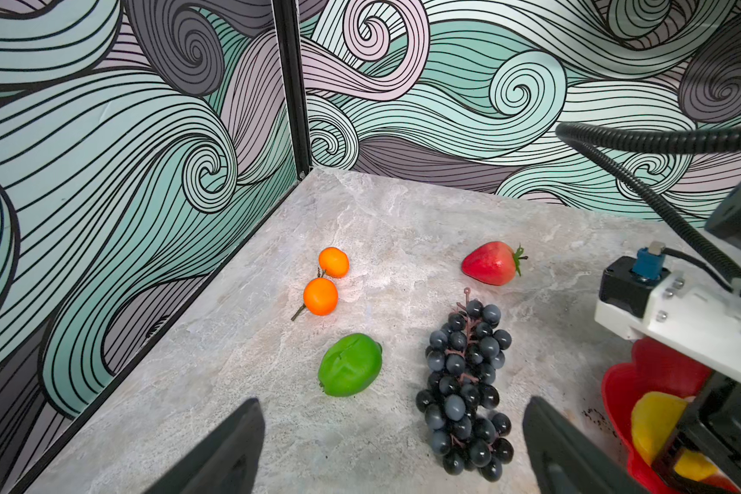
Would the dark fruit at [501, 421] be cut away before the middle if you cropped the photo bit by bit from its left side? Return JSON.

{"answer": "no"}

If the gripper sweeps from the far left of the camera view to the far right, does it pass the strawberry at [492, 263] before or after passing its current position? Return JSON.

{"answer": "after"}

If the camera wanted to lean toward the strawberry at [492, 263], which way would it lean, left or right? Return JSON.

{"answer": "right"}

